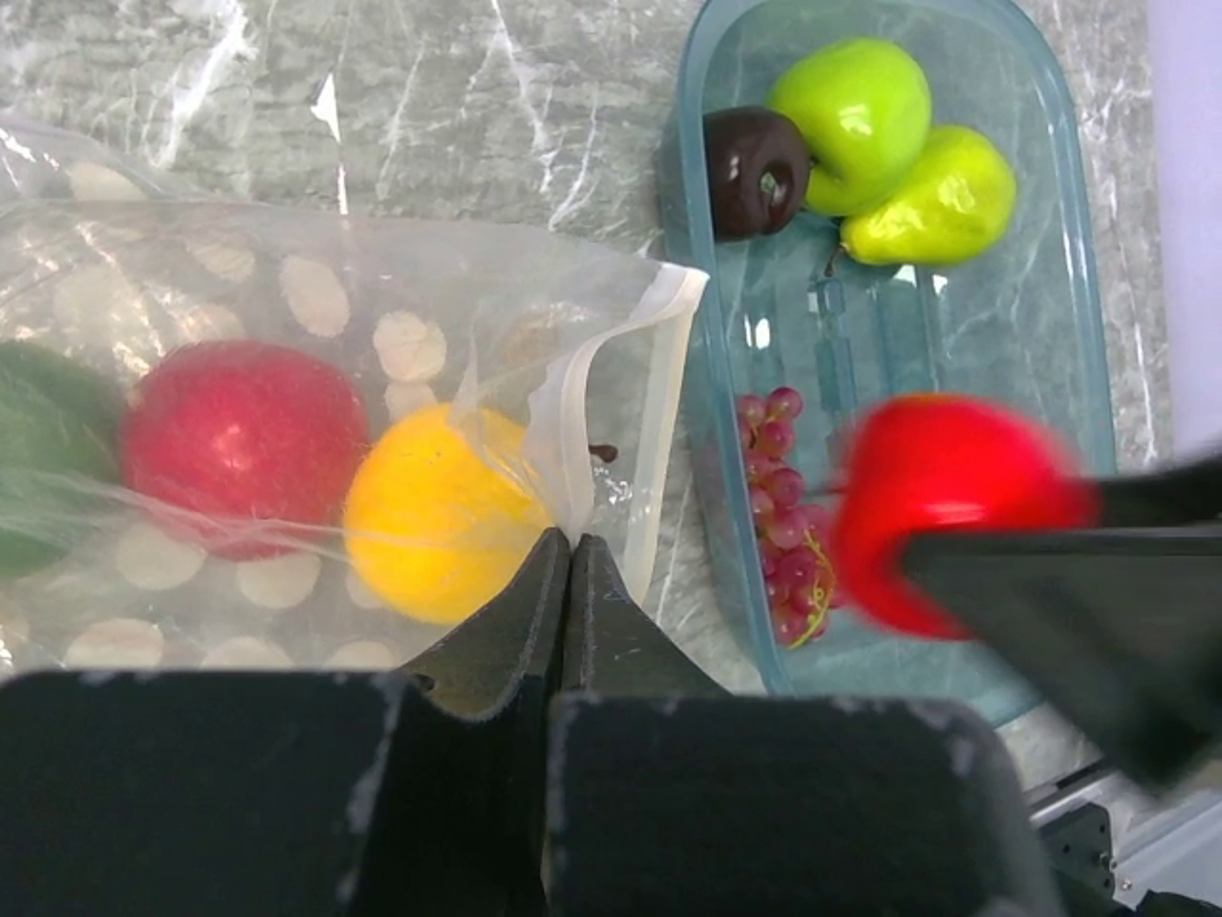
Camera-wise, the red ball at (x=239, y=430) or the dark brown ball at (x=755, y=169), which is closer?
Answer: The red ball, it seems.
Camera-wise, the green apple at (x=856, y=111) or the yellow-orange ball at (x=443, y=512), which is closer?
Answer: The yellow-orange ball, it seems.
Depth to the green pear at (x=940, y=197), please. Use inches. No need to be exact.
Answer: Depth: 15in.
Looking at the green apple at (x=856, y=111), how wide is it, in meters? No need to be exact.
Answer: About 0.06m.
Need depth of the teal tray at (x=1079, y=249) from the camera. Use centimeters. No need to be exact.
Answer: 40cm from the camera.
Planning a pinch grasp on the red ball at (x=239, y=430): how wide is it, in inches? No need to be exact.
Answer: It measures about 3in.
